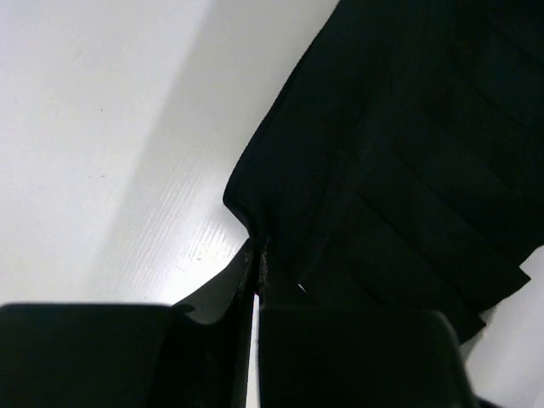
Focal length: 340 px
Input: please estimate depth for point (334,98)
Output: 31.4 cm, roughly.
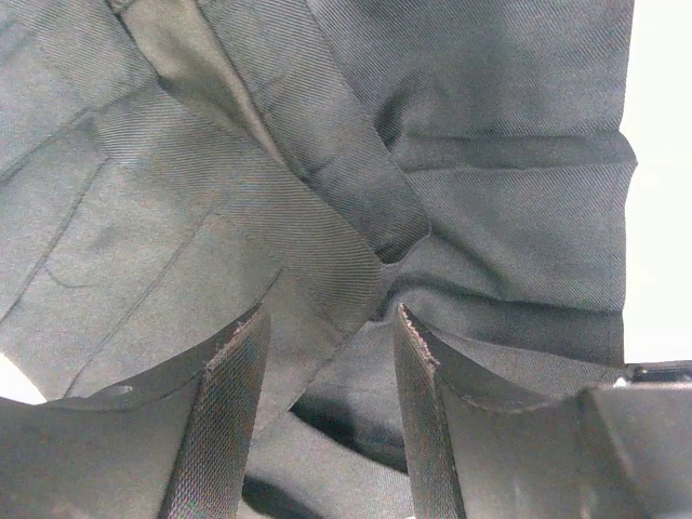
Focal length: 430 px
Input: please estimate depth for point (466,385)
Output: 7.9 cm, roughly.
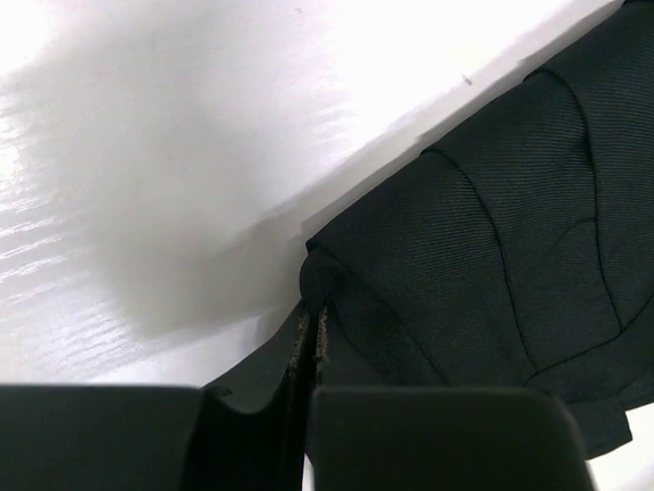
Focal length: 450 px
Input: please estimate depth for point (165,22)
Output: 10.8 cm, roughly.
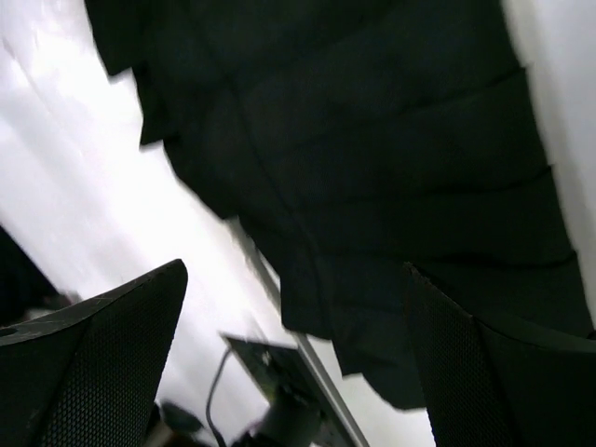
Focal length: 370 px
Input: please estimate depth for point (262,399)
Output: 50.4 cm, roughly.
